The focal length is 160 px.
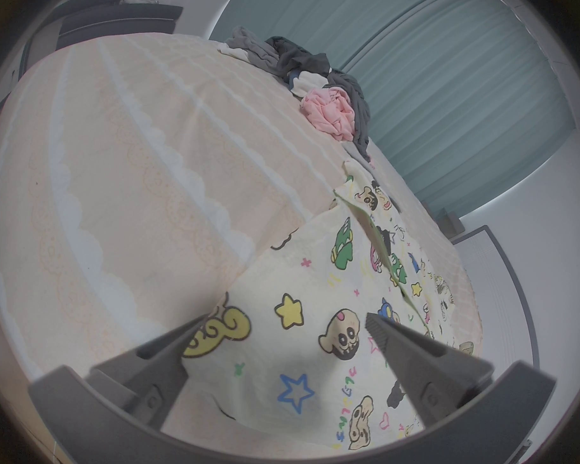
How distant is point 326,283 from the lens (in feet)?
0.410

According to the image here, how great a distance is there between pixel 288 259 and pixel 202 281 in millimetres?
59

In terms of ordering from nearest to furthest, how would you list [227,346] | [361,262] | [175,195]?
1. [227,346]
2. [175,195]
3. [361,262]

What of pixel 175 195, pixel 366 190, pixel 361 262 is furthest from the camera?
pixel 366 190

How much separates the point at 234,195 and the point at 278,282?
0.238ft

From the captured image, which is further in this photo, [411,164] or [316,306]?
[411,164]

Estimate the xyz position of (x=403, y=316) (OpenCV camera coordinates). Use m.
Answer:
(0.157, 0.116, 0.183)

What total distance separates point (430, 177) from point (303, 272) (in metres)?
1.700

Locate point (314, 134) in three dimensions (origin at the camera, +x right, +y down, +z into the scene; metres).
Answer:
(0.049, -0.197, 0.300)

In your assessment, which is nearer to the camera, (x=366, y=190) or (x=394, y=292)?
(x=394, y=292)

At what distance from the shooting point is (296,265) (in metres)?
0.117

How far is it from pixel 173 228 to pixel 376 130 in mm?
1580

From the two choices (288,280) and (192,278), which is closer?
(192,278)

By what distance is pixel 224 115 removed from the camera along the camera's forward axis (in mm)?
163

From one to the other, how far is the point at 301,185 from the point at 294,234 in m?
0.072

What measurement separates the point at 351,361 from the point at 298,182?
180 mm

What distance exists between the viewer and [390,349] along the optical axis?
63 millimetres

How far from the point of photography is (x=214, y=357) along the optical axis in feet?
0.206

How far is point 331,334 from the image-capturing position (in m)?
0.106

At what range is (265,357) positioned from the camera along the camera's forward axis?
0.247 feet

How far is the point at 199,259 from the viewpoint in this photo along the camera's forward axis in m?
0.086

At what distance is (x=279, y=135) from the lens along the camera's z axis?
0.209 metres

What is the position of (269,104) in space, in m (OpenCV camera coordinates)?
(-0.037, -0.231, 0.253)
